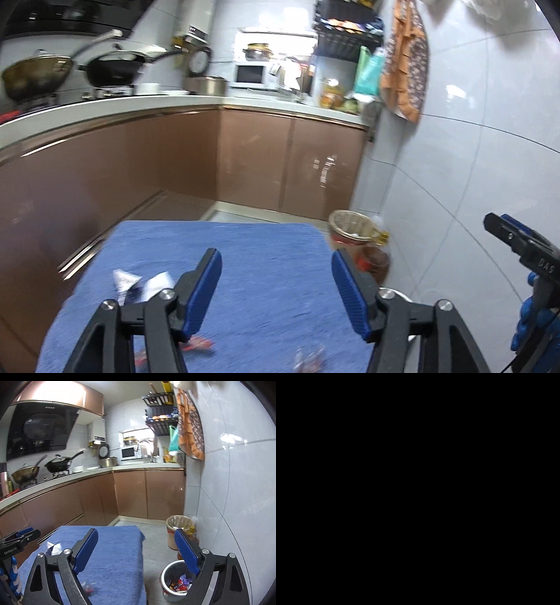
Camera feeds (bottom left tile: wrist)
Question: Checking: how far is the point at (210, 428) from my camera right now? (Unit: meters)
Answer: About 0.39 m.

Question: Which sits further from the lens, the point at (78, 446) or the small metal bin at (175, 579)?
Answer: The point at (78, 446).

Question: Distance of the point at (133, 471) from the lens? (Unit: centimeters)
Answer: About 126 cm.

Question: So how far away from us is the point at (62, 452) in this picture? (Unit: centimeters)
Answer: About 109 cm.

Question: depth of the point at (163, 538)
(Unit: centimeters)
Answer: About 114 cm.

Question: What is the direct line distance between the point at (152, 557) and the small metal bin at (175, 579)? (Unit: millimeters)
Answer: About 376 mm.

